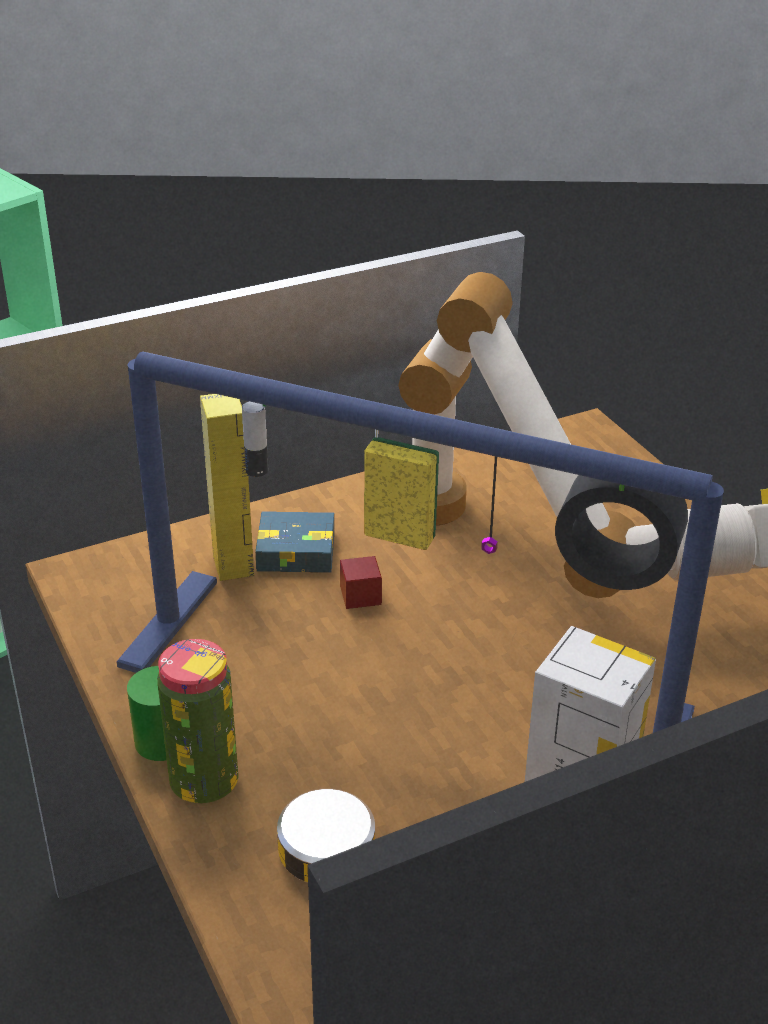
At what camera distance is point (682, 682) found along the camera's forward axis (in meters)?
1.219

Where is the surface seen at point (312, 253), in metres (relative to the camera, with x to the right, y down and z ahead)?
(-0.214, -0.774, 4.112)

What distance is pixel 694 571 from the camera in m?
1.145

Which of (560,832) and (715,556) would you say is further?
(715,556)

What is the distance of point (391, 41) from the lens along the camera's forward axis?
170.00 inches

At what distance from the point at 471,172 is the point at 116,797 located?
299.2 centimetres

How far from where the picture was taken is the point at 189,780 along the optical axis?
1227 mm

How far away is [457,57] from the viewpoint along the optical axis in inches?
171.00

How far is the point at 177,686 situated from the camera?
1165 millimetres

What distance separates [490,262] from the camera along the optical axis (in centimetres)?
189.0

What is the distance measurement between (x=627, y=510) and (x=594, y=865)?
2.850 ft

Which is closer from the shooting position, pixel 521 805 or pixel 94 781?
pixel 521 805

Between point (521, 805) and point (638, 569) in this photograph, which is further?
point (638, 569)

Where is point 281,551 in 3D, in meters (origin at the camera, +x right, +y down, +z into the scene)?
(-0.113, 0.043, 1.511)

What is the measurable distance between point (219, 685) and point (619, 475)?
0.384 meters

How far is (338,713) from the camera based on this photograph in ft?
4.418

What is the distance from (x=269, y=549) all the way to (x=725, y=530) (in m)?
0.489
